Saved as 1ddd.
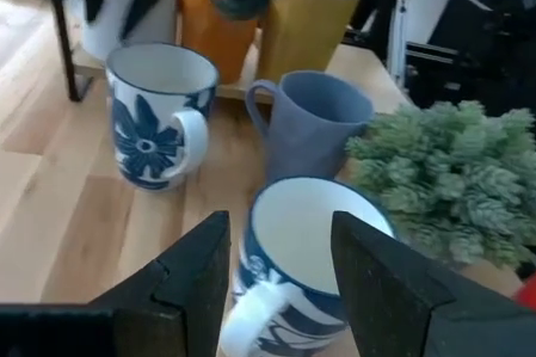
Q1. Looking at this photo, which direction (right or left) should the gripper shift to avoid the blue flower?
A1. right

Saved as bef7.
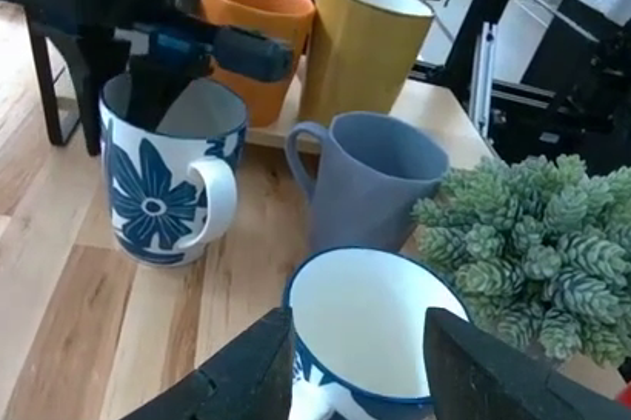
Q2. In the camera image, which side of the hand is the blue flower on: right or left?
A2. left

